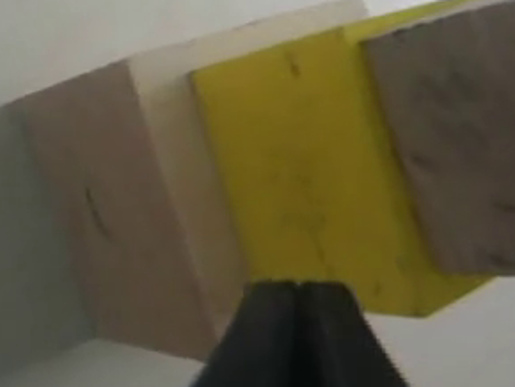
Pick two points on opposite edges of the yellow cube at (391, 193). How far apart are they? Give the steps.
Actual span ≈ 5.9 cm
Opposite edges: (349, 25), (422, 316)
Span in the image = √((422 - 349)² + (316 - 25)²) = 300 px
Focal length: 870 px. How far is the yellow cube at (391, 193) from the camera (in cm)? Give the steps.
Depth = focal length · actual span / span in the image = 870 · 5.9 / 300 = 17.1 cm
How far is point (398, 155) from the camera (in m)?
0.17
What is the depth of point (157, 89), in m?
0.21
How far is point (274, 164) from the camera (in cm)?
19.7
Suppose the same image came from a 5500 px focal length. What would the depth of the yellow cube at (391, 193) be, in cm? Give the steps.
Depth = focal length · actual span / span in the image = 5500 · 5.9 / 300 = 108.2 cm
